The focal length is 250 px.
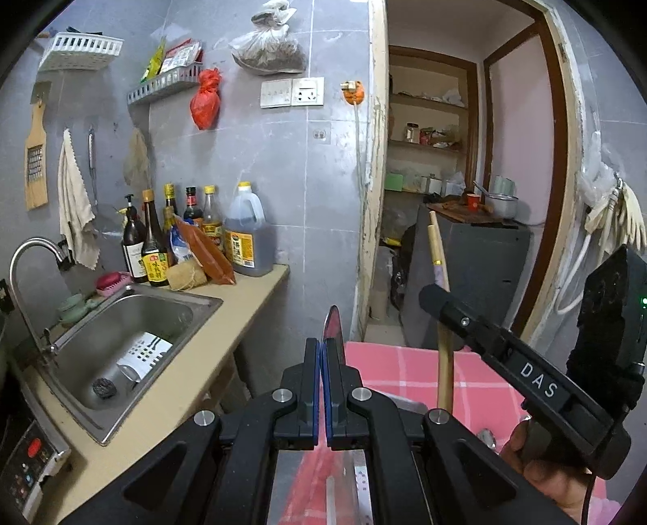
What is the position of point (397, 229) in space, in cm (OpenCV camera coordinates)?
(57.2, -26.4, 188.3)

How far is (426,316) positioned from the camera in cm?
118.0

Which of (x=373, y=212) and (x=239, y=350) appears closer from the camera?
(x=373, y=212)

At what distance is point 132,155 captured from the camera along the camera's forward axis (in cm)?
59.1

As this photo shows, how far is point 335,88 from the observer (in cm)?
53.7

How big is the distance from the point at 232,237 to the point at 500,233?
109.8cm

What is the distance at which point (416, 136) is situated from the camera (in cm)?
164.3

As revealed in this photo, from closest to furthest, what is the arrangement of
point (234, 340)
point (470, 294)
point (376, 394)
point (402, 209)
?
point (376, 394)
point (234, 340)
point (470, 294)
point (402, 209)

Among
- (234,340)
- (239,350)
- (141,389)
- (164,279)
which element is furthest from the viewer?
(239,350)

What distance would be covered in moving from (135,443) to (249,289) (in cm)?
45.0

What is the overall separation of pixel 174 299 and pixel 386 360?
507mm

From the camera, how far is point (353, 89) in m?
0.509

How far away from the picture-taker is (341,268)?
0.725m

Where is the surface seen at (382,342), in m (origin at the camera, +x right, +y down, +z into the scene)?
(0.379, 0.509, 1.520)

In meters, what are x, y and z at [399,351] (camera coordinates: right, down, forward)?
(0.139, 0.160, 0.421)

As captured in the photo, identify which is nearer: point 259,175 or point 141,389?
point 141,389

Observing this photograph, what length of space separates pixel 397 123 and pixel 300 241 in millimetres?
1579

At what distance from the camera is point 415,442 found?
58 millimetres

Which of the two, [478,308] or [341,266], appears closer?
[341,266]

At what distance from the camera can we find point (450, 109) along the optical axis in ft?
4.972

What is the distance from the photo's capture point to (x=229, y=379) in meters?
0.755

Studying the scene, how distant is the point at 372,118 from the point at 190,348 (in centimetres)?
66.9

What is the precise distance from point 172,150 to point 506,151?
5.730 ft
